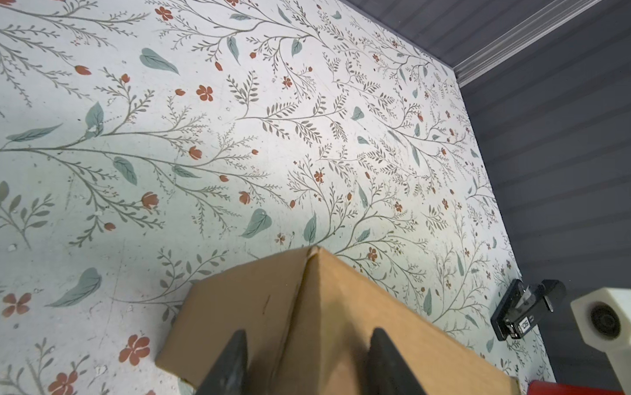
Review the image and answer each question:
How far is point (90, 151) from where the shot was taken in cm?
19.9

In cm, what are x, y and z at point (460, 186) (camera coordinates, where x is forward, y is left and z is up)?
(54.2, -26.3, 2.1)

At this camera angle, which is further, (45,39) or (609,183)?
(609,183)

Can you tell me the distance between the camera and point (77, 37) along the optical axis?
21.1 centimetres

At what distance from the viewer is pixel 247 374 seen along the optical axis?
0.09m

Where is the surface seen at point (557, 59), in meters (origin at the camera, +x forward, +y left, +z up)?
(0.615, -0.506, 0.273)

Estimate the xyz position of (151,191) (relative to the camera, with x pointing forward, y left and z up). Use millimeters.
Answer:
(217, 123, 5)

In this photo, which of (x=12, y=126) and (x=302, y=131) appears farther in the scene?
(x=302, y=131)

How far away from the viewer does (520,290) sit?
540mm

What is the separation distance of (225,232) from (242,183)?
0.05 m

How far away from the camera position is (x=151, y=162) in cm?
22.2

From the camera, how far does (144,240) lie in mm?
206

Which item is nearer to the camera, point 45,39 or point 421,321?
point 421,321

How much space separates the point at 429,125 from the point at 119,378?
1.741ft

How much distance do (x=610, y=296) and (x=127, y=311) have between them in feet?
1.00

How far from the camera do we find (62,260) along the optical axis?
0.18 meters

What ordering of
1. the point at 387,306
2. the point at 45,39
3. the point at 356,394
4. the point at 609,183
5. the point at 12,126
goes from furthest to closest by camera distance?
the point at 609,183 > the point at 45,39 > the point at 12,126 > the point at 387,306 > the point at 356,394

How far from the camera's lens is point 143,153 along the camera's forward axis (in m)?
0.22

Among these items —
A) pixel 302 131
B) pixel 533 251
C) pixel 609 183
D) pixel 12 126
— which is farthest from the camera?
pixel 533 251

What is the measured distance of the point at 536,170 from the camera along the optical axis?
2.090 ft

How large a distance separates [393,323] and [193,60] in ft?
0.89

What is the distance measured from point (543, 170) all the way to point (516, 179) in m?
0.05

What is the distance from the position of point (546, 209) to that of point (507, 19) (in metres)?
0.39
